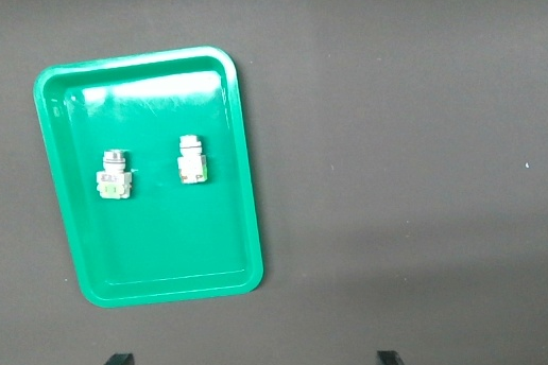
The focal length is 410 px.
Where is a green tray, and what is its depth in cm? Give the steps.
Position in the image: (177, 241)
Edges: (131, 56), (165, 301)
Size in the image = sqrt((165 - 131)^2 + (301 - 56)^2) = 247 px
Actual size: about 33.2 cm
Distance = focal length * actual size / size in the image = 410 * 33.2 / 247 = 55.1 cm
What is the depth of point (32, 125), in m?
0.561
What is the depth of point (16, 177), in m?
0.577
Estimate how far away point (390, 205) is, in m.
0.578
